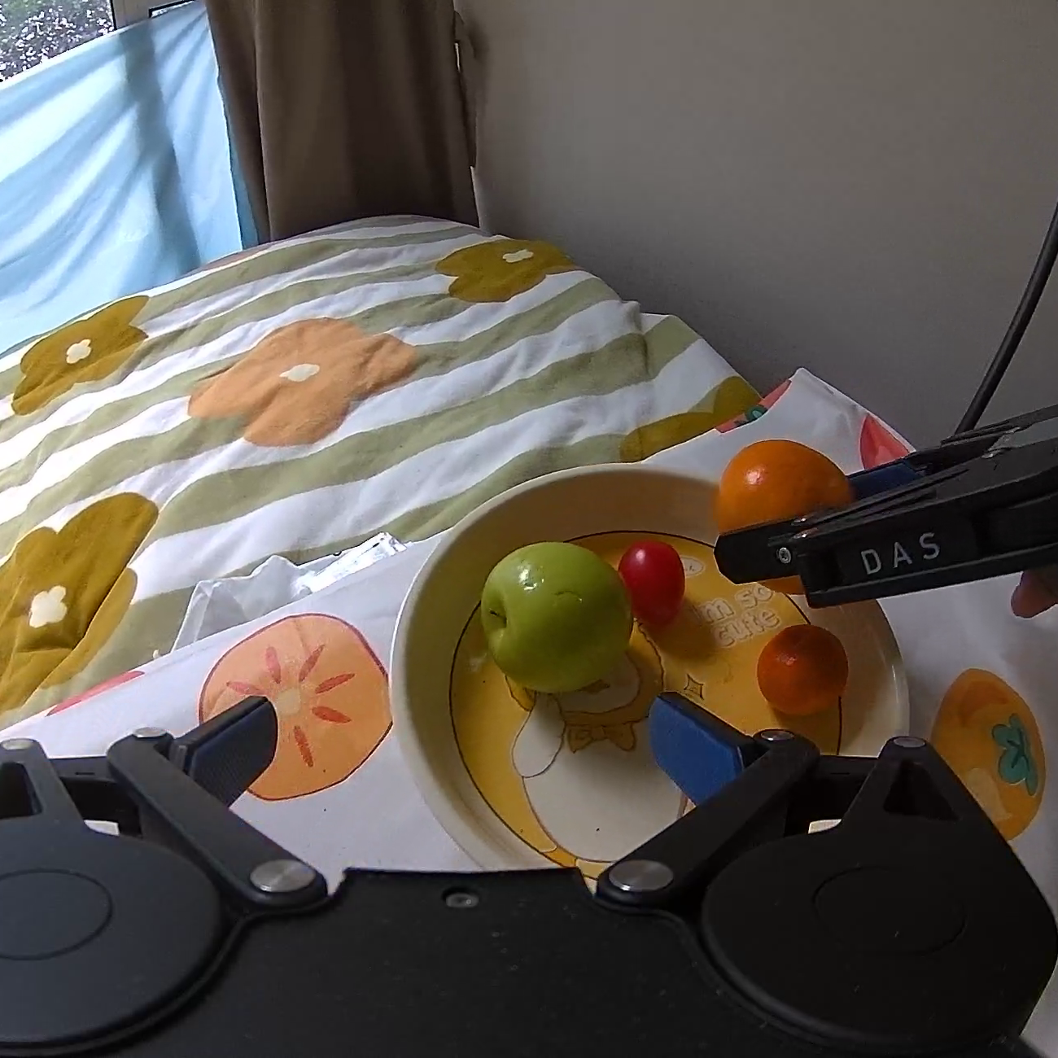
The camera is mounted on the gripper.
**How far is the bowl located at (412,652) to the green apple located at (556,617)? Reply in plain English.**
Looks like 5.4 cm.

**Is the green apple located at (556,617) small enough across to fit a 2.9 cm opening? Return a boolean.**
false

